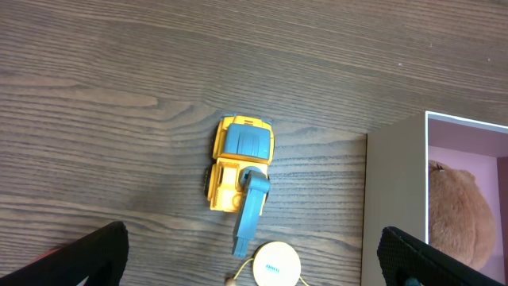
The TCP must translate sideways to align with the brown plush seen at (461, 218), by 180 millimeters right.
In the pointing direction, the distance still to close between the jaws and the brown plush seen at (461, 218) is 101 millimeters.
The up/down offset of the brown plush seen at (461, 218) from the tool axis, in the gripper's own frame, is 83 millimeters down.
